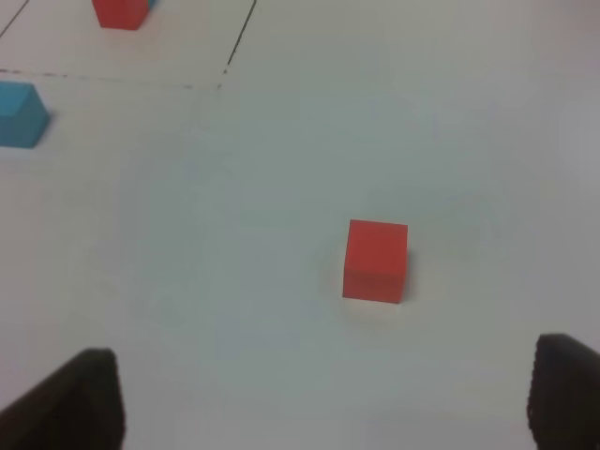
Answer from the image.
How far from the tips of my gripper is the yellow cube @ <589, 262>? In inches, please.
Not found.
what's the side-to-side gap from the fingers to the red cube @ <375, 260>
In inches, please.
Right 2.1 inches.
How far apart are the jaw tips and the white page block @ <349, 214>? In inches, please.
White page block not found.
